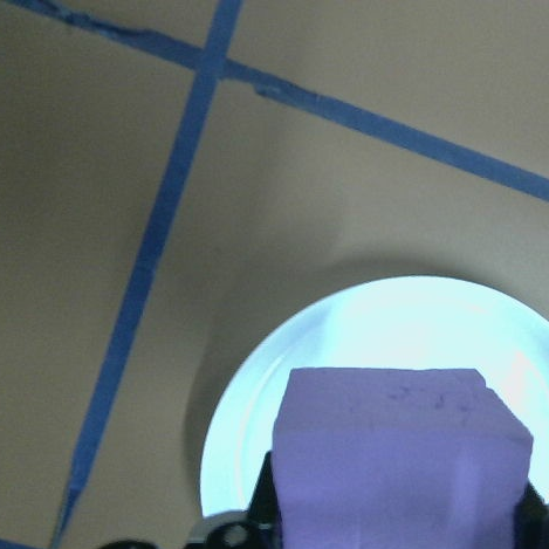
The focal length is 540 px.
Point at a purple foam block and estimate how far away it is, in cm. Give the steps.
Location: (402, 465)
Edges: (273, 464), (528, 464)
Apparent span = 528 − 273 = 255 px
Real span ≈ 5.7 cm
Depth = focal length × real span ÷ apparent span = 540 × 5.7 ÷ 255 = 12.1 cm
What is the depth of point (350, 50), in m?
0.239
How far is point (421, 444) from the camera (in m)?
0.121
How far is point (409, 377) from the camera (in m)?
0.149
